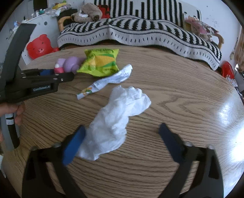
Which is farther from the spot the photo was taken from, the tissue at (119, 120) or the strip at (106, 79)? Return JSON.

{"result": "strip"}

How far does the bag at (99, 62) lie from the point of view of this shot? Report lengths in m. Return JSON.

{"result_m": 0.149}

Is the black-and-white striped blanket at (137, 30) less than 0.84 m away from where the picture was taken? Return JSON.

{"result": true}

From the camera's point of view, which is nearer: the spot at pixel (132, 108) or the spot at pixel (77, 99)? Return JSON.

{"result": "spot at pixel (132, 108)"}

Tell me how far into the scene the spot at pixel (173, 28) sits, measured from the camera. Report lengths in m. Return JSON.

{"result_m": 0.504}

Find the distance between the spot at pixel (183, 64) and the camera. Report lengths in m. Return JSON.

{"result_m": 0.216}

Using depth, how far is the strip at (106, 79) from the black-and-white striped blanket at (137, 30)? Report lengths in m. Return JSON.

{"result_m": 0.625}

